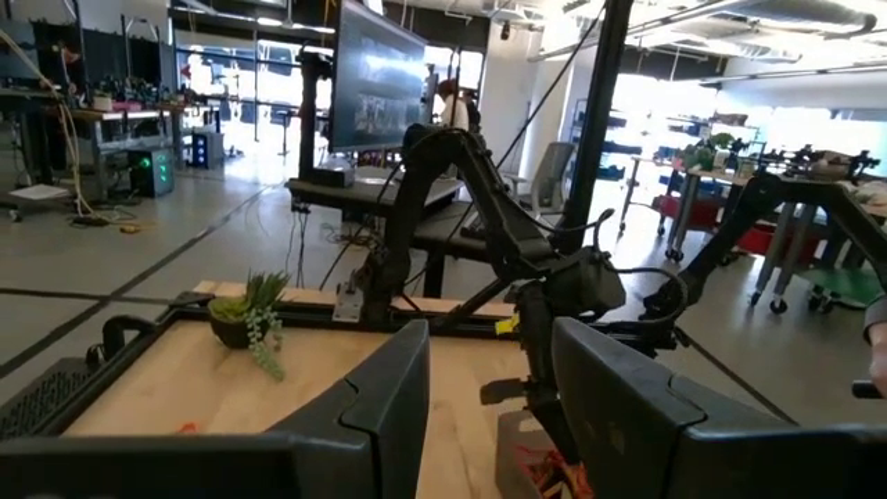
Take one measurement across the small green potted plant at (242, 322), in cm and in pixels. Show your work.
Real size ≈ 10.9 cm
Endpoints: (210, 320), (280, 325)
Size in the image = sqrt((280 - 210)^2 + (325 - 320)^2) = 70 px
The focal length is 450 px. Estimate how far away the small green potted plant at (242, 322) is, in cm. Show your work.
Distance = focal length * real size / size in the image = 450 * 10.9 / 70 = 70.1 cm
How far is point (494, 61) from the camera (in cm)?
537.5
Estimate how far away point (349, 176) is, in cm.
143.4
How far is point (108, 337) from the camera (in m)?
0.72
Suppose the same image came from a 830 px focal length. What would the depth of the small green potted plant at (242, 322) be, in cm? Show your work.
Distance = focal length * real size / size in the image = 830 * 10.9 / 70 = 129.2 cm
